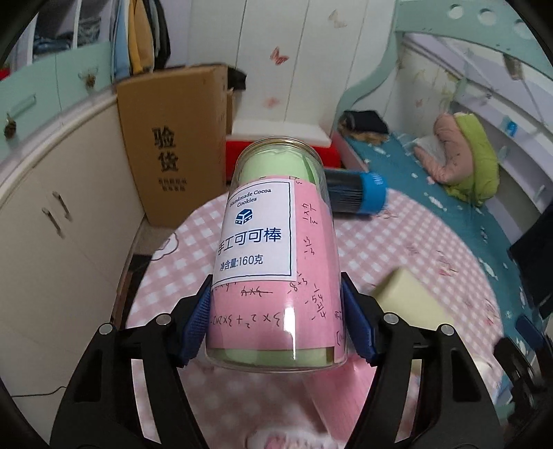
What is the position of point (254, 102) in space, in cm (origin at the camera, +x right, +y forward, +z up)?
(-15.8, 131.7, 83.8)

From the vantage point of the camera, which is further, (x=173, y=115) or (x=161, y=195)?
(x=161, y=195)

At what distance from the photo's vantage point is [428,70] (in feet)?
3.46

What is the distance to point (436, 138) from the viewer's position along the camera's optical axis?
1.12m

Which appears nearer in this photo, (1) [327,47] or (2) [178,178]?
(2) [178,178]

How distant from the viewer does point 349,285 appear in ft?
0.33

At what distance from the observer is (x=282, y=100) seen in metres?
1.32

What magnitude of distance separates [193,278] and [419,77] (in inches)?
77.72

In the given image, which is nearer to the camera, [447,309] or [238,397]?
[238,397]

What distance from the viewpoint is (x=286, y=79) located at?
3.968 feet

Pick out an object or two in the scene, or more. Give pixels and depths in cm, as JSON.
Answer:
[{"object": "round pink checked table", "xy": [414, 249], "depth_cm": 28.1}]

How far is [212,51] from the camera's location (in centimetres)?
99.5

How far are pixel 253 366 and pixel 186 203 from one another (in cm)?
105.0

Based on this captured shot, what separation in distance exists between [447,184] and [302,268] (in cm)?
148.6

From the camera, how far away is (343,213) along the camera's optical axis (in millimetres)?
316

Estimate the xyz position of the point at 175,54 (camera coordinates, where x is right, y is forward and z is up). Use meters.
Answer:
(-0.643, 0.913, 1.064)

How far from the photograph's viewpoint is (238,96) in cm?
126.5

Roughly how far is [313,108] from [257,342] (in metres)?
1.60
